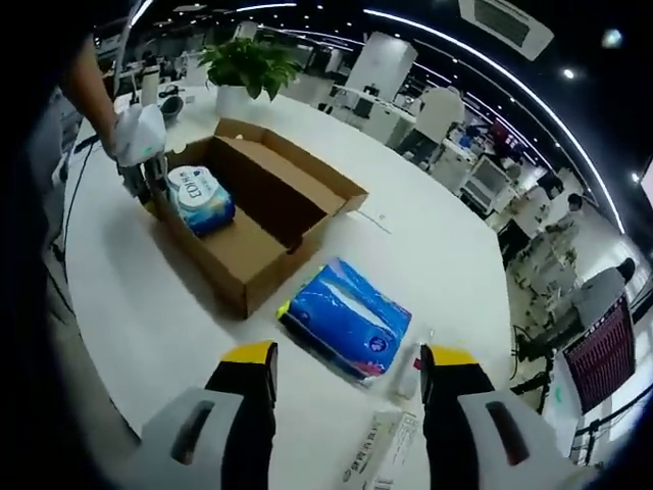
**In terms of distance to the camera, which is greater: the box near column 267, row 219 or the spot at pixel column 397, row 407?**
The box near column 267, row 219

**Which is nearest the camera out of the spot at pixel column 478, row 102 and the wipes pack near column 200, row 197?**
The wipes pack near column 200, row 197

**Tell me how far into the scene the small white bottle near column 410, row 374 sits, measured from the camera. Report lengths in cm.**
24.2cm

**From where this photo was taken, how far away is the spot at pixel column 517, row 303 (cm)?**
203.2cm

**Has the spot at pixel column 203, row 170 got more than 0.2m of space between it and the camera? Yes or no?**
Yes

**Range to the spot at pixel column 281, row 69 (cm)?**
51.2cm

